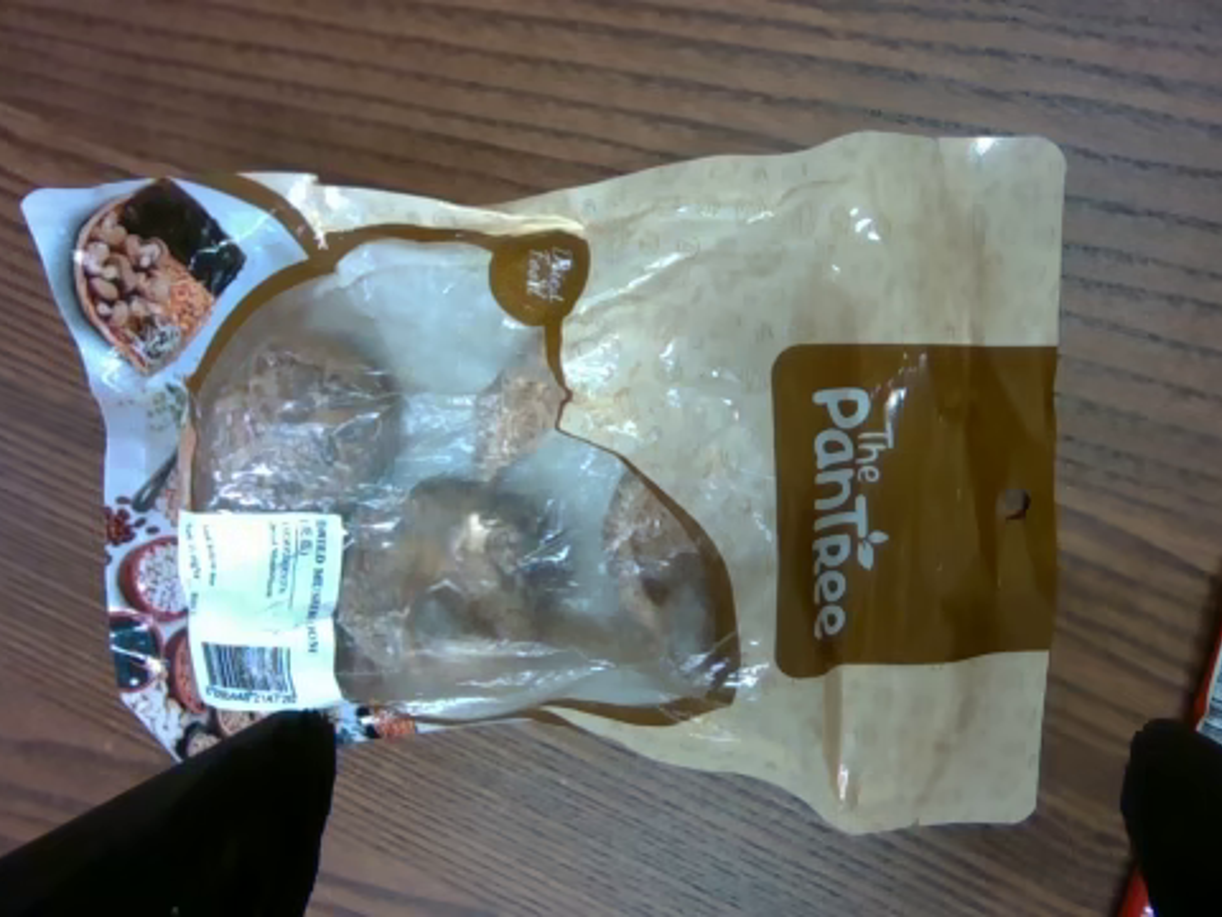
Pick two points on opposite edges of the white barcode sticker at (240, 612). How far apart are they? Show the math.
Physical size ≈ 3.4 cm
Edges: (189, 612), (332, 612)
Size in the image = 332 - 189 = 143 px
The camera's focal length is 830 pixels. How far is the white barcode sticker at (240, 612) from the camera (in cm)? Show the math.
Distance from the camera = focal length * physical size / size in the image = 830 * 3.4 / 143 = 19.7 cm
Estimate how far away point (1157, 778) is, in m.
0.09
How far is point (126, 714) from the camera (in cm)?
24.1
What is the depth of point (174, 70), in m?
0.21
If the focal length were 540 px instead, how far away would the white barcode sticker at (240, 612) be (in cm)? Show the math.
Distance from the camera = focal length * physical size / size in the image = 540 * 3.4 / 143 = 12.8 cm
